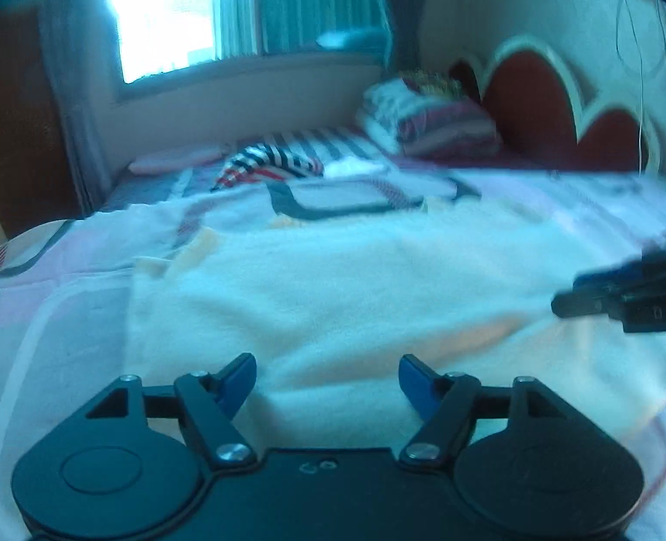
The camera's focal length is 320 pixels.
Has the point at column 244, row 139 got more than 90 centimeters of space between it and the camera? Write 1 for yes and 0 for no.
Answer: 1
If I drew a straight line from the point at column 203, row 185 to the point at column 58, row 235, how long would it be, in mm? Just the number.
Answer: 857
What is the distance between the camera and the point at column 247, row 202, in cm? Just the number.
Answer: 35.2
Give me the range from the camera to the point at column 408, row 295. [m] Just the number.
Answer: 0.217
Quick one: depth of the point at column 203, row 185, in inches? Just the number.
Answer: 44.2
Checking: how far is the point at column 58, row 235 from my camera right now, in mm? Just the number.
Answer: 317
